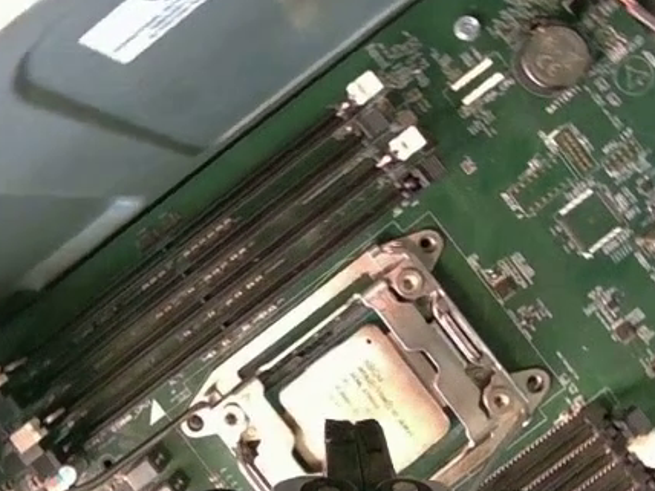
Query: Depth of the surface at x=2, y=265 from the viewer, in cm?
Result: 16.4 cm
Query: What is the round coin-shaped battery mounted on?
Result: The green circuit board.
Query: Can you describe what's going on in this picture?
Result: A camera looks down at the inside of a computer, where a processor sits in a metal frame with long dark memory slots nearby. A dark gripper reaches in from the bottom edge, over the processor. A smooth grey panel with a white label fills the upper left.
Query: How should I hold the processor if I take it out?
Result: By its edges, gently.
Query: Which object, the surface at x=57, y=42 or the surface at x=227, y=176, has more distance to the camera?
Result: The surface at x=227, y=176
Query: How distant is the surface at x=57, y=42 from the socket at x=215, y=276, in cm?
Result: 12.4 cm
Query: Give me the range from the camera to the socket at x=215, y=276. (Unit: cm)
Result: 19.3 cm
